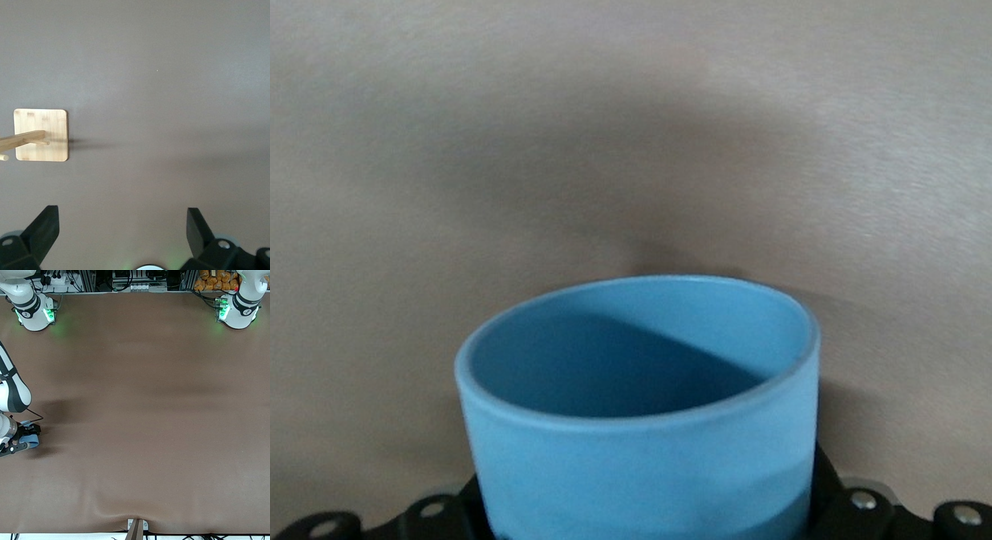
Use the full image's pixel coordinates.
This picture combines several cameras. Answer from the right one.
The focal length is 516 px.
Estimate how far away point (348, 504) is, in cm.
17.6
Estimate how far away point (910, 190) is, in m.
0.138
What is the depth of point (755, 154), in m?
0.141
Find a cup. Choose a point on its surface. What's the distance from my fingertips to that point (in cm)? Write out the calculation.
Where the fingertips would meet: at (663, 439), depth ≈ 16.4 cm
Cup: at (641, 456), depth ≈ 8.2 cm
Ahead = object depth - fingertip depth = 8.2 - 16.4 = -8.2 cm
Right of the fingertips ≈ 0.2 cm
Down from the fingertips ≈ -2.7 cm
Total distance = sqrt(ahead^2 + right^2 + down^2) = sqrt((-8.2)^2 + 0.2^2 + (-2.7)^2) = 8.6 cm
